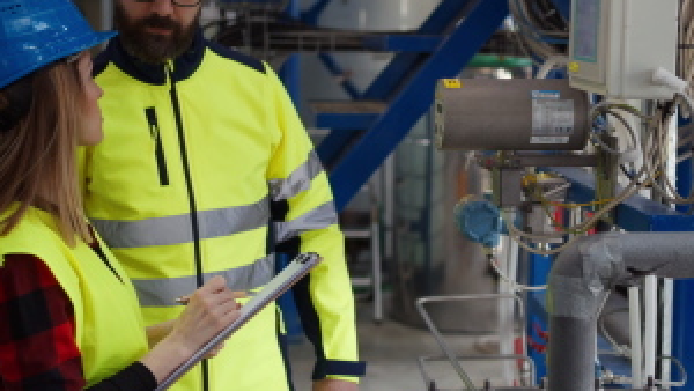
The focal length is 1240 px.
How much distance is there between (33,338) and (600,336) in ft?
10.3

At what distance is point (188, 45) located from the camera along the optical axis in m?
2.65

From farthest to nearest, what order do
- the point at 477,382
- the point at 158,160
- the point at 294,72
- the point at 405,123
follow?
the point at 294,72 > the point at 477,382 > the point at 405,123 > the point at 158,160

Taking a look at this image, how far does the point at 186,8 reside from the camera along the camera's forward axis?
2673 millimetres

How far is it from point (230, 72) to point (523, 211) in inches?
33.9

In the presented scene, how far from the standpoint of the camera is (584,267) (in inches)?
84.2

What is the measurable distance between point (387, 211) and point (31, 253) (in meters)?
6.72

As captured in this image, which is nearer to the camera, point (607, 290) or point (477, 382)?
point (607, 290)

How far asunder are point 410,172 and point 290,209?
17.0 feet

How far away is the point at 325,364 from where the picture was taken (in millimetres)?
2742

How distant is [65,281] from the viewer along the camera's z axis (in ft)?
6.18

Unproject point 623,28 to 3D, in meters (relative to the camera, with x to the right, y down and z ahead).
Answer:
(0.56, -0.34, 2.49)

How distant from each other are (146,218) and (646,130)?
3.61 ft

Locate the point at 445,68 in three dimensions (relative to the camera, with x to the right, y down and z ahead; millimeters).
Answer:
(372, -482, 4655)

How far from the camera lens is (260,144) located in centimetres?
272

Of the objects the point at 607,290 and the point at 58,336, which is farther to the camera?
the point at 607,290

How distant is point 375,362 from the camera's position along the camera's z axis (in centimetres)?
697

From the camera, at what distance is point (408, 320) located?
7.93m

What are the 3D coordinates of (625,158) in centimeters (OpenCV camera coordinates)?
(64, -8, 281)

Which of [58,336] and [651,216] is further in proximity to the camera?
[651,216]

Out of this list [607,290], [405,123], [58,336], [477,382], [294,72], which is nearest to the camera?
[58,336]

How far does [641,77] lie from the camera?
2506 millimetres

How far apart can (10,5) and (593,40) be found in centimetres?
120
